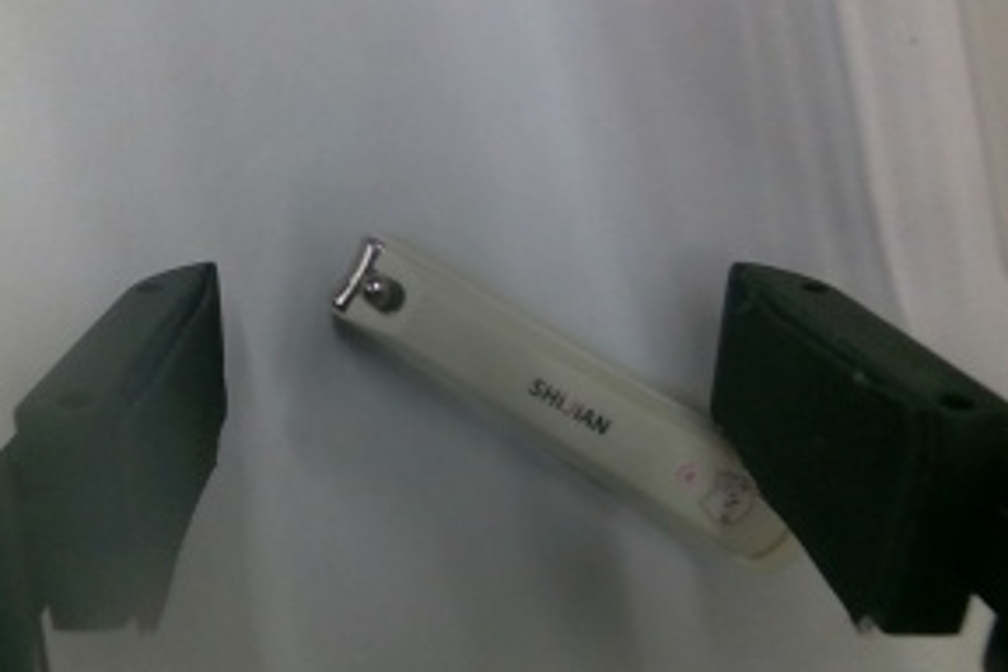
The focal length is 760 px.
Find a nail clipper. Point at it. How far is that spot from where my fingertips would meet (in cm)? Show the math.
Where the fingertips would meet: pixel (460, 324), depth ≈ 11.2 cm
Nail clipper: pixel (554, 404), depth ≈ 10.1 cm
Forward = object depth - fingertip depth = 10.1 - 11.2 = -1.1 cm
Right of the fingertips ≈ 1.2 cm
Down from the fingertips ≈ 1.0 cm
Straight-line distance = √(forward² + right² + down²) = √((-1.1)² + 1.2² + 1.0²) = 1.9 cm
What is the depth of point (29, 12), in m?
0.119
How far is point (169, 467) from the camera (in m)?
0.078
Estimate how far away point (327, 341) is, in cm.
11.4
